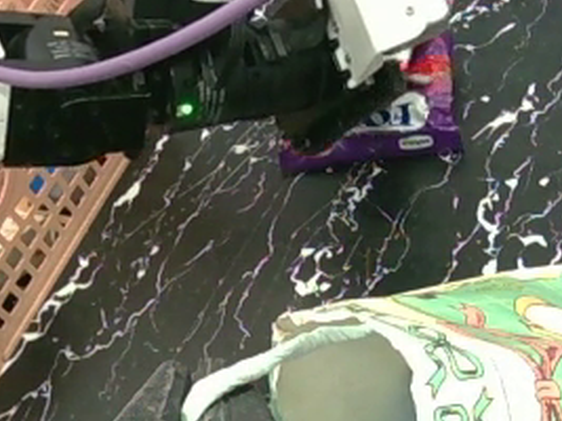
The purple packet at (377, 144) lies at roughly 60 cm from the camera.
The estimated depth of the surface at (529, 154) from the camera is 58 cm.
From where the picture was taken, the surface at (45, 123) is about 42 cm away.
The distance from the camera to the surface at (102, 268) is 64 cm.
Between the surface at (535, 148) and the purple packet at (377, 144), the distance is 11 cm.
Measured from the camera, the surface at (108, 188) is 69 cm away.
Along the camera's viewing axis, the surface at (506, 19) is 67 cm out.
